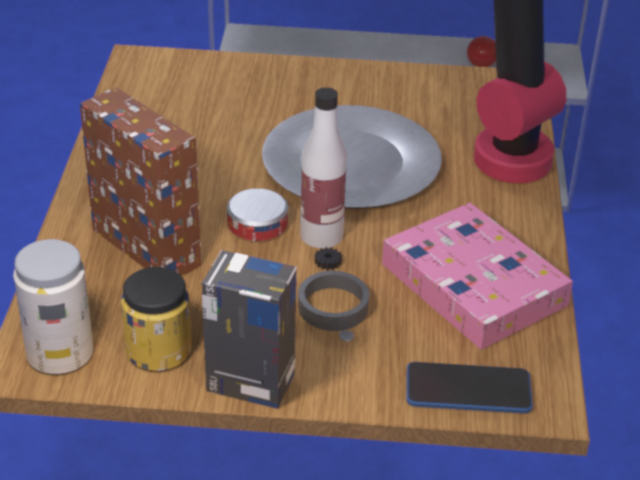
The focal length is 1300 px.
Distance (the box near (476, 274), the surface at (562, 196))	168 centimetres
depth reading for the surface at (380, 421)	153 centimetres
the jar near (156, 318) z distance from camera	153 centimetres
